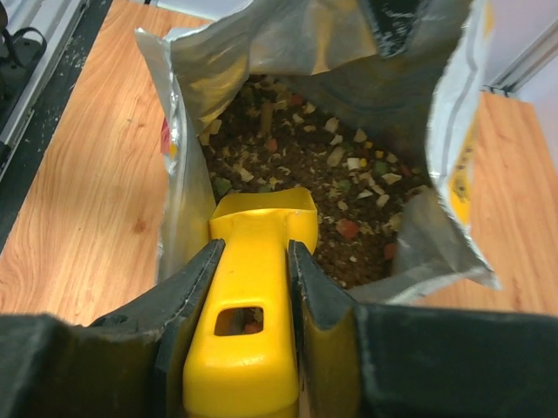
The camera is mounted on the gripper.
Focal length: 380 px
> In three-dimensional space, how far apart are the point at <237, 357> and the point at <95, 101> in inches? No need to be exact. Just the number.
18
> the point at <520, 237> further from lens than the point at <95, 101>
yes
> Give me the depth of the point at <237, 357>. Measure in inches. No need to be exact. Just the number.
3
> the point at <383, 168> or the point at <352, 16> nearer to camera
point at <352, 16>
> I want to know how far the point at <520, 237> is from the point at <352, 16>. Measure in inches. No need to be exact. Just the number.
18
> In three-dimensional space, how far apart are the point at <383, 168> and the point at <28, 43> in inches? No need to be exact. Just the number.
17
> how far away is the point at <28, 43> from the camera in this shot
Measure in inches. No need to be exact. Just the number.
17
